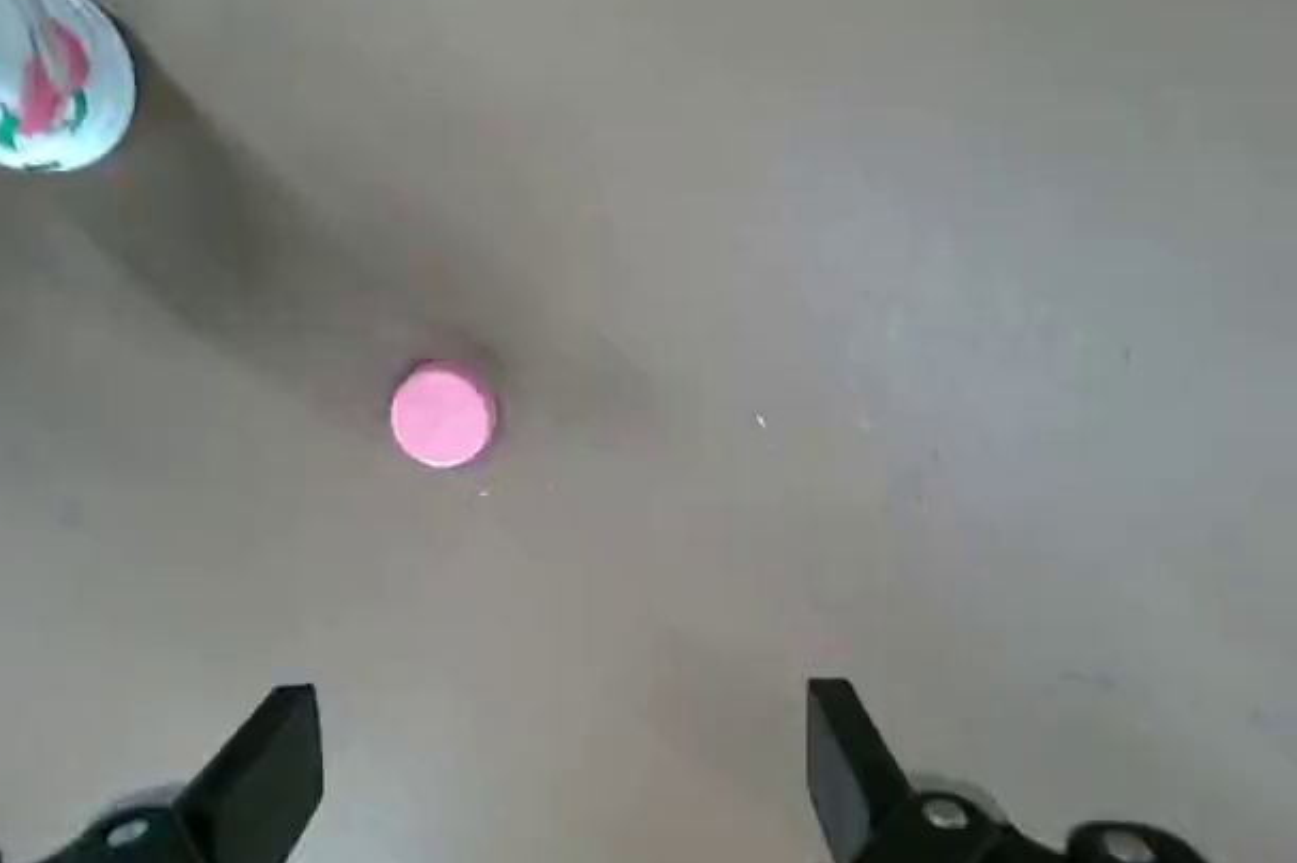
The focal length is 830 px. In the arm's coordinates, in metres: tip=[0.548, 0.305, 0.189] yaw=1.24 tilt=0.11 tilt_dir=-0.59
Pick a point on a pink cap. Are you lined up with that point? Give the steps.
Pink cap: pixel (445, 413)
Where the gripper would land: (608, 432)
Offset right in the picture ≈ -0.062 m
Offset up in the picture ≈ 0.011 m
Picture right, in the arm's axes = (cos(yaw), sin(yaw)) = (cos(1.24), sin(1.24)) = (0.325, 0.946)
Picture up, in the arm's axes = (-sin(yaw), cos(yaw)) = (-0.946, 0.325)
Move = offset right * picture right + offset up * picture up = -0.062 * (0.325, 0.946) + 0.011 * (-0.946, 0.325) = (-0.031, -0.055) m
Target = tip + move = (0.548, 0.305) + (-0.031, -0.055) = (0.517, 0.250) m
Length of the move = sqrt((-0.031)^2 + (-0.055)^2) = 0.063 m
Lined up (within 0.02 m)? 0.063 >= 0.02, so no
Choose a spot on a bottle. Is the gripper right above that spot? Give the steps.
Bottle: pixel (30, 67)
Where the gripper would land: (608, 432)
Offset right in the picture ≈ -0.171 m
Offset up in the picture ≈ 0.133 m
Picture right, in the arm's axes = (cos(yaw), sin(yaw)) = (cos(1.24), sin(1.24)) = (0.325, 0.946)
Picture up, in the arm's axes = (-sin(yaw), cos(yaw)) = (-0.946, 0.325)
Move = offset right * picture right + offset up * picture up = -0.171 * (0.325, 0.946) + 0.133 * (-0.946, 0.325) = (-0.181, -0.119) m
Target = tip + move = (0.548, 0.305) + (-0.181, -0.119) = (0.367, 0.186) m
Length of the move = sqrt((-0.181)^2 + (-0.119)^2) = 0.217 m
Lined up (within 0.02 m)? 0.217 >= 0.02, so no
